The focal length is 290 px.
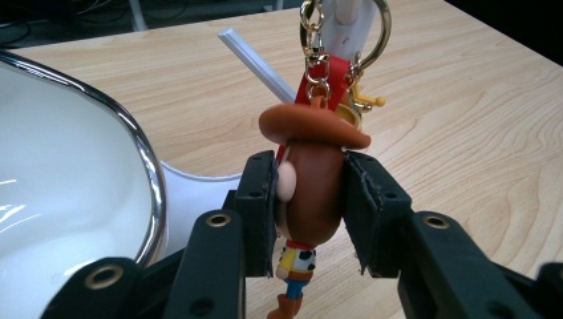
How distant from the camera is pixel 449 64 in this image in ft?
1.16

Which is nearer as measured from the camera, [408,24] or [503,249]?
[503,249]

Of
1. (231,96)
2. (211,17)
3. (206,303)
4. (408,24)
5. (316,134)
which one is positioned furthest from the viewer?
(211,17)

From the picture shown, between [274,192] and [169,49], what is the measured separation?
0.891 ft

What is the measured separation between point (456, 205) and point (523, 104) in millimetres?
191

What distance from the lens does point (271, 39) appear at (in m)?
0.34

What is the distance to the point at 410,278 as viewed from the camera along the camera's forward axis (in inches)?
2.77

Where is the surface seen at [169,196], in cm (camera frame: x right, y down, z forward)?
(-7.3, 2.3, 18.6)

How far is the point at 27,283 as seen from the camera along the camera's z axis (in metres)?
0.14

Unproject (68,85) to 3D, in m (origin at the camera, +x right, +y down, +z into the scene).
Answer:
(-0.091, -0.031, 0.121)

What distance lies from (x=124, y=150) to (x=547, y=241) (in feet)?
0.94

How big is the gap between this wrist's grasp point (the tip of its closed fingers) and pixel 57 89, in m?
0.11

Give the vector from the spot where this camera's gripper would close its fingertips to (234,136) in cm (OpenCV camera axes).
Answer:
(-4.9, -2.7, 12.5)

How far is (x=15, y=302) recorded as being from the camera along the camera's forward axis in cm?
13.8

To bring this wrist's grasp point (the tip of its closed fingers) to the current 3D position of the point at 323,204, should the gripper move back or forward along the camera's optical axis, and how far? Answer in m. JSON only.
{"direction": "back", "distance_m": 0.019}

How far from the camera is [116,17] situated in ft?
5.17

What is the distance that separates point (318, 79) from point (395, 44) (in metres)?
0.33

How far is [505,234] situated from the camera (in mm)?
209

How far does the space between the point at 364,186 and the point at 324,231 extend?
0.86 inches

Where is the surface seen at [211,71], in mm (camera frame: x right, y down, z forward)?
(-70, -88, 287)

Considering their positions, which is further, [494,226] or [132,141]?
[494,226]

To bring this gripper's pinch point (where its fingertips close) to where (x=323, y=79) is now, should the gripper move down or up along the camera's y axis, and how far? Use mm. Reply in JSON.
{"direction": "up", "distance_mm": 33}

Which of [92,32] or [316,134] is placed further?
[92,32]

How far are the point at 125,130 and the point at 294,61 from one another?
0.23 m

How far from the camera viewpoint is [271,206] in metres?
0.08

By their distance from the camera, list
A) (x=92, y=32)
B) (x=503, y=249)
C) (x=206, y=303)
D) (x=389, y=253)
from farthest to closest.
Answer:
(x=92, y=32), (x=503, y=249), (x=389, y=253), (x=206, y=303)

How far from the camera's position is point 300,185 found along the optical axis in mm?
96
